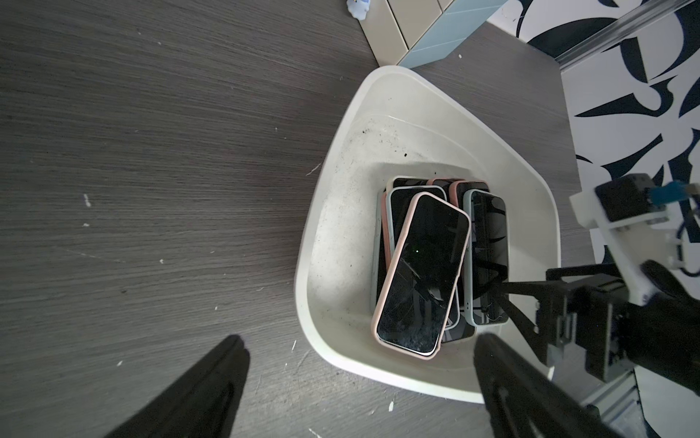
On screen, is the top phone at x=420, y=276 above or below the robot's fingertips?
In the photo, the top phone at x=420, y=276 is above the robot's fingertips.
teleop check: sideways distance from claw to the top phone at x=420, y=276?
Around 2.6 inches to the right.
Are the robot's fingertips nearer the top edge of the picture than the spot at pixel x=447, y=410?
Yes.
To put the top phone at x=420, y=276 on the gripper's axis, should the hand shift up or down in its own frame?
The gripper should go down.
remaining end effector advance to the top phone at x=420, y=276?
Roughly 5.0 inches ahead of the tips.
